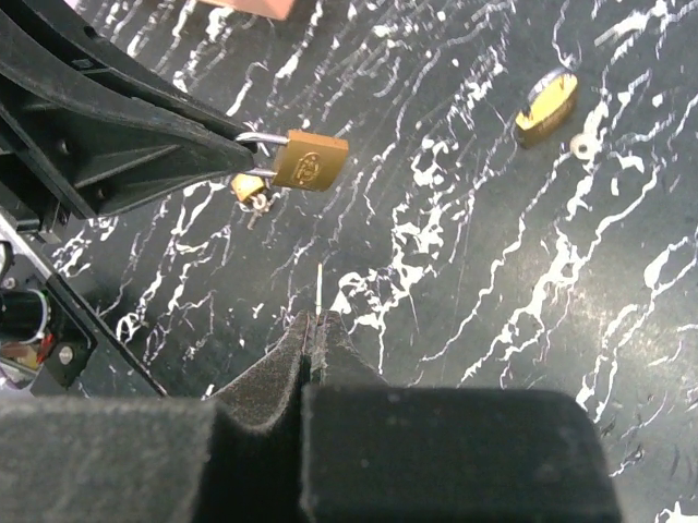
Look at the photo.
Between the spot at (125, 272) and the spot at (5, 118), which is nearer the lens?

The spot at (5, 118) is closer to the camera.

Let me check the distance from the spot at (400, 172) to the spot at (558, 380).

The distance is about 206 millimetres.

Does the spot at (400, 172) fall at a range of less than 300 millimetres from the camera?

no

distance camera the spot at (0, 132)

I'd estimate 170 millimetres.

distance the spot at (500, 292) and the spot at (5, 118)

That's roughly 317 millimetres.

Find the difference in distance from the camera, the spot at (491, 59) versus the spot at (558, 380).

That's about 57 millimetres.

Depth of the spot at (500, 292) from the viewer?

About 361 millimetres.

